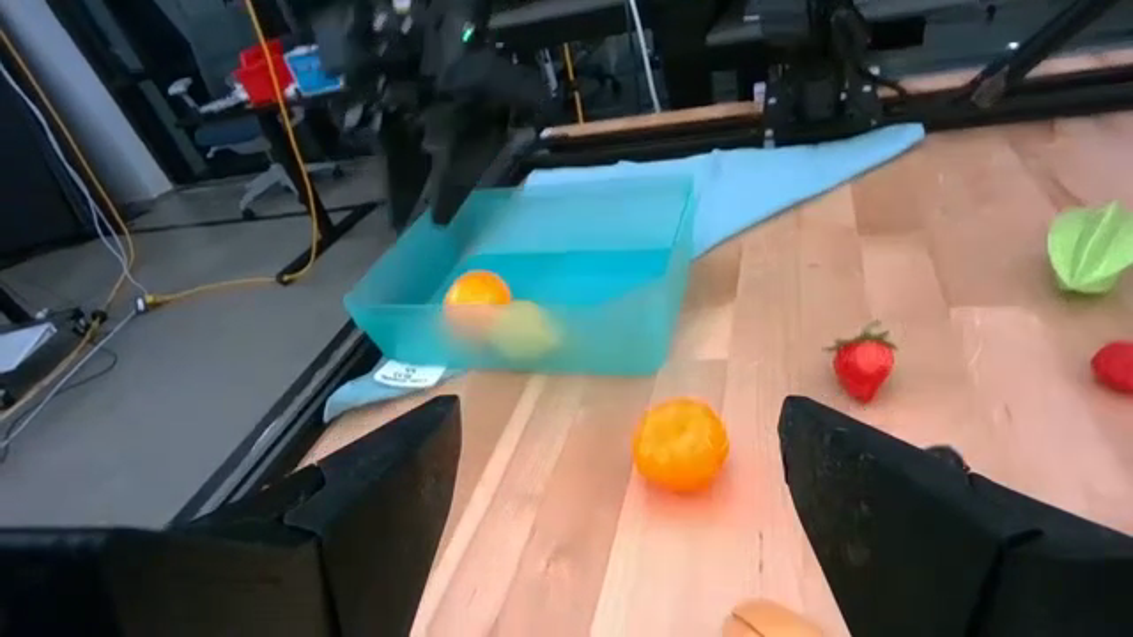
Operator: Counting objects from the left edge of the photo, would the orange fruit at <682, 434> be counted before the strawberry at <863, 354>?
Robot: yes
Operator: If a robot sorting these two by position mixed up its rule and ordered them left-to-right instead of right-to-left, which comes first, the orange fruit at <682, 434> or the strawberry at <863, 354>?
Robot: the orange fruit
